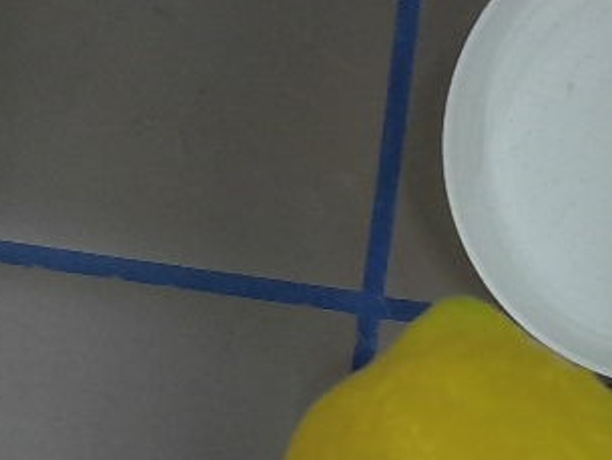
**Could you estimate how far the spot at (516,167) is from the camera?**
The camera is 40.4 centimetres from the spot at (516,167).

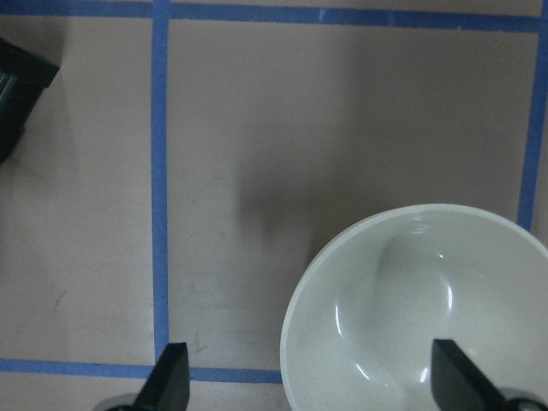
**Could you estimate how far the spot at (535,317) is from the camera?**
The camera is 21.5 centimetres from the spot at (535,317).

